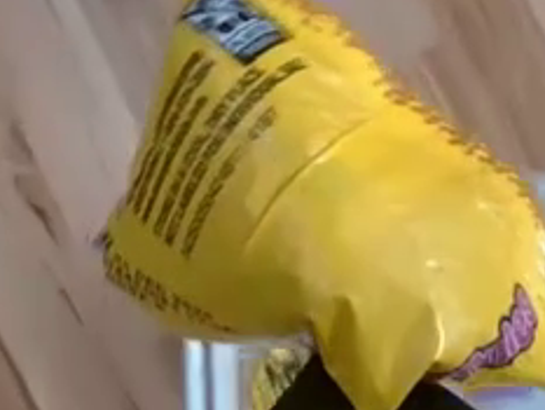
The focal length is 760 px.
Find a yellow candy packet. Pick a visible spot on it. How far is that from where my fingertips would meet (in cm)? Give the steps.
Where the fingertips would meet: at (363, 375), depth ≈ 10.9 cm
Yellow candy packet: at (319, 221), depth ≈ 8.7 cm
Ahead = object depth − fingertip depth = 8.7 − 10.9 = -2.2 cm
Right of the fingertips ≈ -0.7 cm
Down from the fingertips ≈ -2.1 cm
Straight-line distance = √(ahead² + right² + down²) = √((-2.2)² + (-0.7)² + (-2.1)²) = 3.1 cm
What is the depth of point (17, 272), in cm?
31.4
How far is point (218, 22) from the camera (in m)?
0.100
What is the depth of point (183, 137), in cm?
9.8
